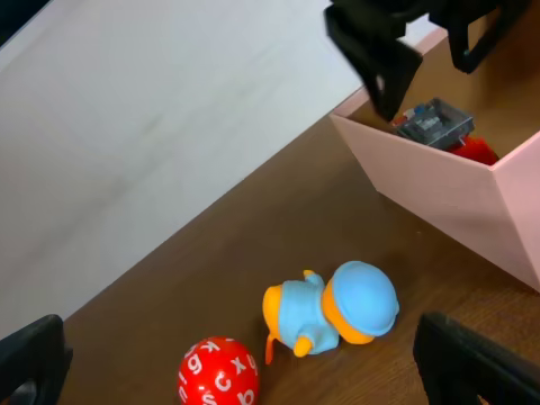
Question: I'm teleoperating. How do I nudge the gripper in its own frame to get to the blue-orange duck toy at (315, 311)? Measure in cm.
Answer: right by 5.4, then down by 12.3, then forward by 14.2

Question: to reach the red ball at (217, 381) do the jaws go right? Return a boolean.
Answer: false

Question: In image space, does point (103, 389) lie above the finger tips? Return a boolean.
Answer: false

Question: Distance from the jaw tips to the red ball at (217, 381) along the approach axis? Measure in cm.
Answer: 10.7

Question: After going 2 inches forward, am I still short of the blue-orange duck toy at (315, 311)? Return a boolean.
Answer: true

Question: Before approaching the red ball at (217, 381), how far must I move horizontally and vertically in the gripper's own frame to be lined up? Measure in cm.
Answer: left by 1.9, then down by 15.8

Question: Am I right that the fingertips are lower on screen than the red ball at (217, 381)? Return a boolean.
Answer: false

